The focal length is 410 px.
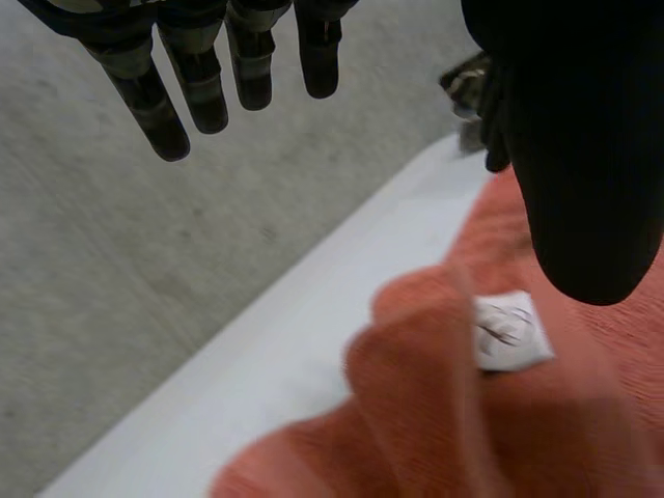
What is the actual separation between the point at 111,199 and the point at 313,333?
15.11 inches

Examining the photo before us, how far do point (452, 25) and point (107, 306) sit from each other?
0.99 m

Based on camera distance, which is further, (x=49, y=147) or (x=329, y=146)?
(x=329, y=146)

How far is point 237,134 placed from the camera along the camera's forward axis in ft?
2.25

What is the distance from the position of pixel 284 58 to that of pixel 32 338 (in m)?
0.60

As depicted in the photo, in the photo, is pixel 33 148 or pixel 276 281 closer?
pixel 33 148

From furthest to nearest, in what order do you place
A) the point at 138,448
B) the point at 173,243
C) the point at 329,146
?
the point at 329,146, the point at 173,243, the point at 138,448

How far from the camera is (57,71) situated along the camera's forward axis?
55.8 cm

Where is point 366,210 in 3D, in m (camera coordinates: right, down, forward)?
(0.060, -0.076, 0.730)

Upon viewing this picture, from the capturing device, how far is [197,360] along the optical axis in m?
0.57

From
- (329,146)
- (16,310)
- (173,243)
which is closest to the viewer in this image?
(16,310)

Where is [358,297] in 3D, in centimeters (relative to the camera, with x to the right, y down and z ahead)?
(2.5, 4.4, 39.7)

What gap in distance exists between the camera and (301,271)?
0.64 metres

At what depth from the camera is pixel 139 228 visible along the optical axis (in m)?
0.59

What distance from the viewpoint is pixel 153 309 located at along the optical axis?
1.939ft

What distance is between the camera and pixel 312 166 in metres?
0.76

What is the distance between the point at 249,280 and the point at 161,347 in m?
0.17

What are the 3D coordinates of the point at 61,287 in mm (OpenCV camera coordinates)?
(-360, 47, 536)

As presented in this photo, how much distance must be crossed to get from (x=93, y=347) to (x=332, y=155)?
1.664ft

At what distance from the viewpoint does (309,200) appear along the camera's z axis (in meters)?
0.74

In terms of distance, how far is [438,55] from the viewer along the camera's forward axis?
96.3 cm

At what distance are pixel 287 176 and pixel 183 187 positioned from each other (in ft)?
0.60

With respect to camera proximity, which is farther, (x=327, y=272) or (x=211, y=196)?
(x=211, y=196)
